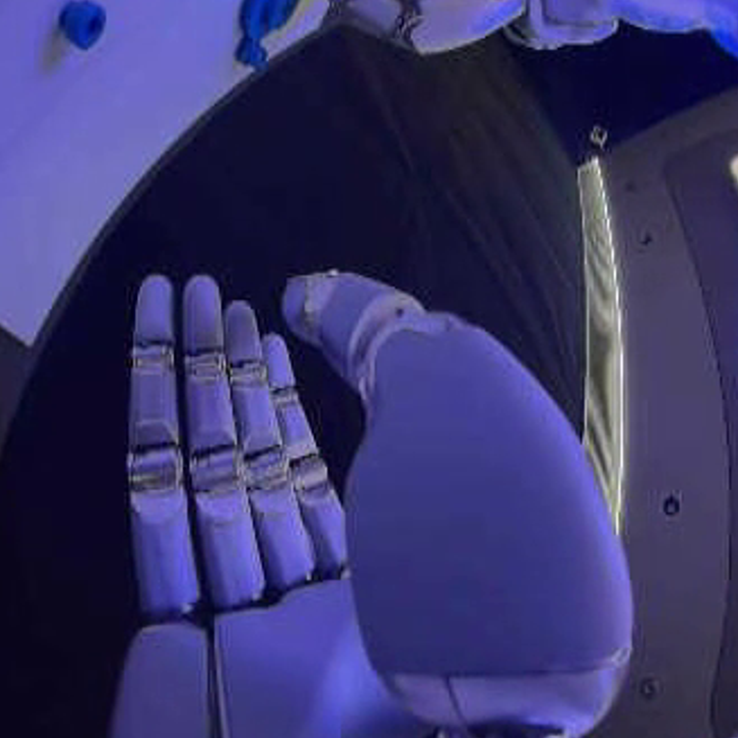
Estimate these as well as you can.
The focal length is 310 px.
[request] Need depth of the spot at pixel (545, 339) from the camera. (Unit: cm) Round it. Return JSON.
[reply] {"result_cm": 126}
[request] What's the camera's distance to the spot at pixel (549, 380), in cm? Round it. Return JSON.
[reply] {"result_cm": 126}
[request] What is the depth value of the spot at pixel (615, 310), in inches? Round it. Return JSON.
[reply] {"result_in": 65}
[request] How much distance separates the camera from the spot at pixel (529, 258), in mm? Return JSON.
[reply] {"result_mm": 1213}
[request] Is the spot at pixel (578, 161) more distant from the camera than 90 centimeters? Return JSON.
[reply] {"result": true}
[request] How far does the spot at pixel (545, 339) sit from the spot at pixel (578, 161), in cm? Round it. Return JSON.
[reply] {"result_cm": 195}
